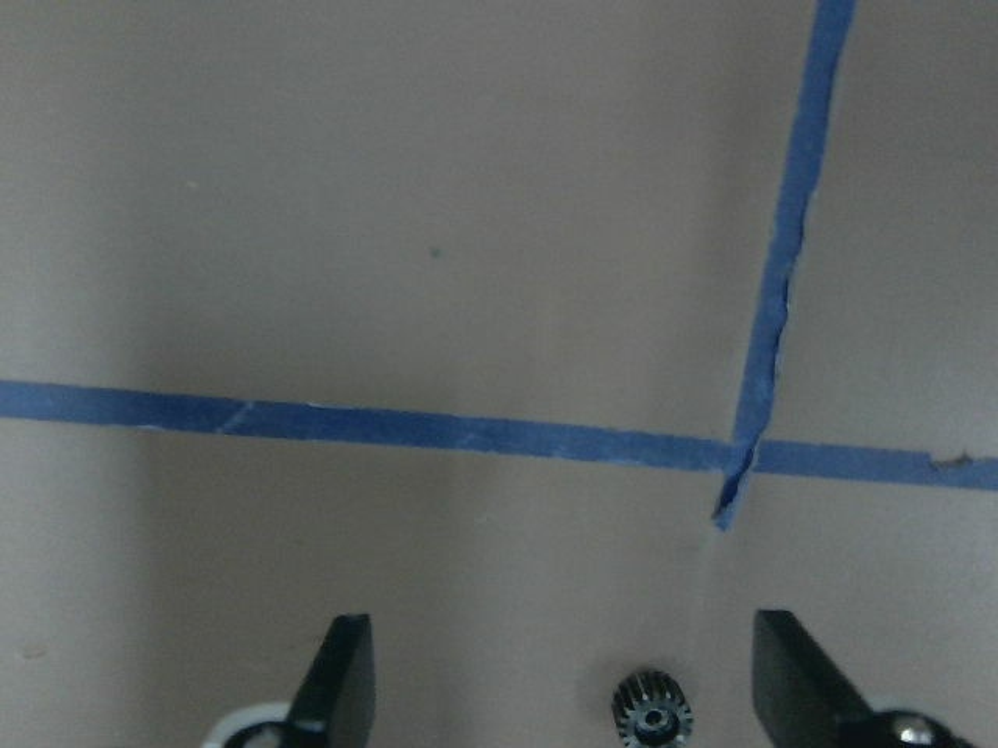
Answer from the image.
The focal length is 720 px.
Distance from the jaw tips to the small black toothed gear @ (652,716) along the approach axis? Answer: Approx. 0.047 metres
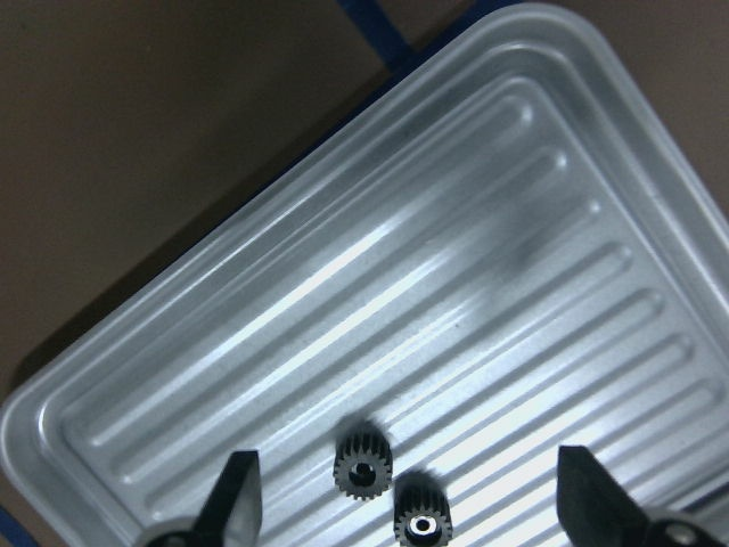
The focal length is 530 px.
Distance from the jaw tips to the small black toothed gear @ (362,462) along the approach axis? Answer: Approx. 0.041 metres
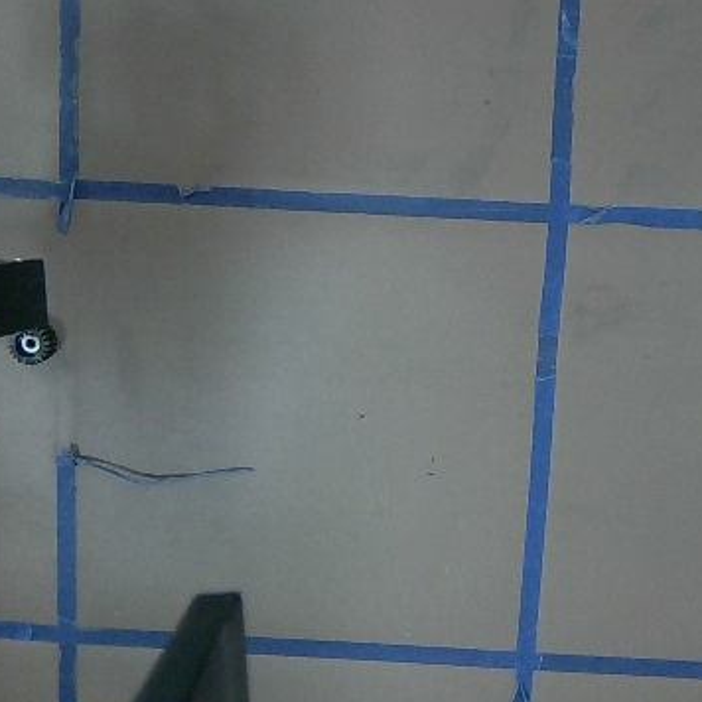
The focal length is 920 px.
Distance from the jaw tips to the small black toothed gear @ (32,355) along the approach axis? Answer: Approx. 0.305 metres
